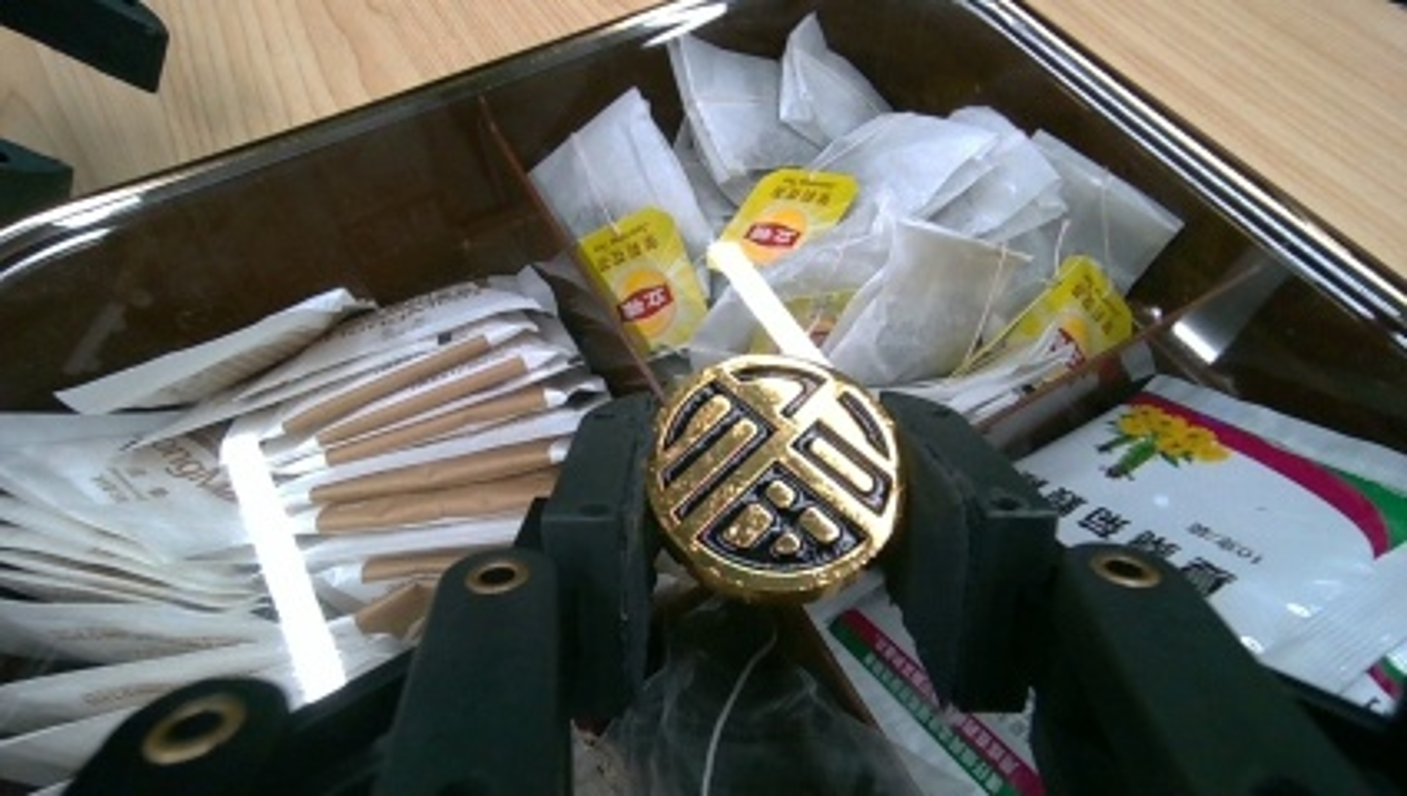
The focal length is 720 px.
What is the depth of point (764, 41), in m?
0.192
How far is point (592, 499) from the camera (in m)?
0.075
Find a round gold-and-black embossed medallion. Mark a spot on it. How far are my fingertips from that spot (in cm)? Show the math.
Where the fingertips would meet: pixel (759, 439), depth ≈ 11.2 cm
Round gold-and-black embossed medallion: pixel (774, 465), depth ≈ 8.9 cm
Forward = object depth - fingertip depth = 8.9 - 11.2 = -2.3 cm
Right of the fingertips ≈ 0.0 cm
Down from the fingertips ≈ 0.2 cm
Total distance = √(forward² + right² + down²) = √((-2.3)² + 0.0² + 0.2²) = 2.3 cm
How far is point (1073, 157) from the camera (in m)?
0.167
